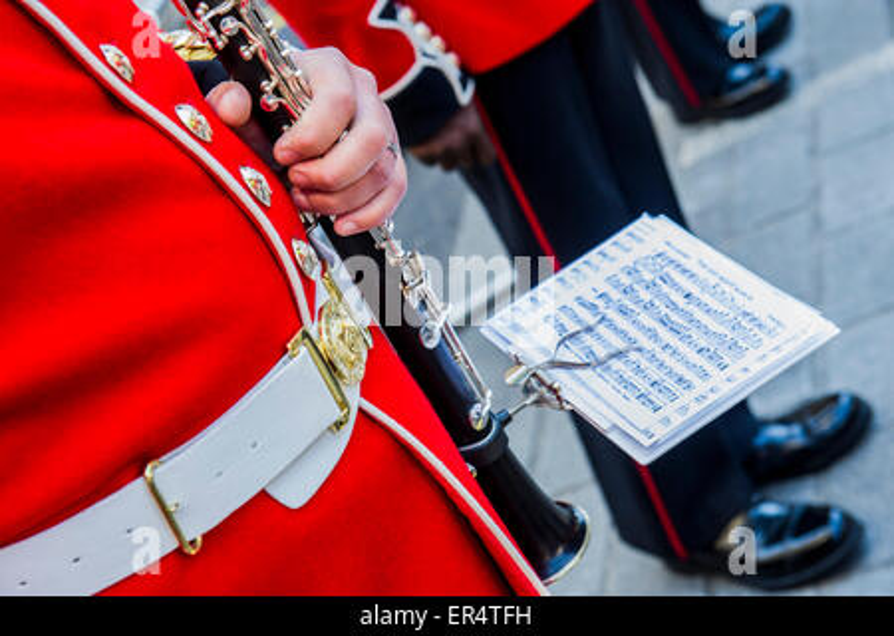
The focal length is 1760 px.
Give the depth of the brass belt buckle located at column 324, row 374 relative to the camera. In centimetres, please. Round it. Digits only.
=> 97
